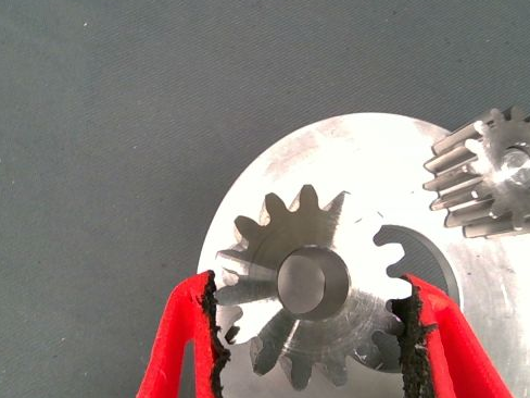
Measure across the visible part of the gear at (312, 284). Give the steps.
Physical span ≈ 3.7 cm
Endpoints: (296, 200), (330, 379)
Span in pixels = √((330 - 296)² + (379 - 200)²) = 182 px
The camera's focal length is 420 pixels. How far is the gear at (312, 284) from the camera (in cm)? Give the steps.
Depth = focal length × physical span / span in pixels = 420 × 3.7 / 182 = 8.5 cm
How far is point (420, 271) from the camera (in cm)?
15.5
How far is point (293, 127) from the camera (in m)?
0.161
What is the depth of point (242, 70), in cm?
16.4
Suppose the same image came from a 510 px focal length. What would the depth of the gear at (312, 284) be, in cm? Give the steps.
Depth = focal length × physical span / span in pixels = 510 × 3.7 / 182 = 10.4 cm
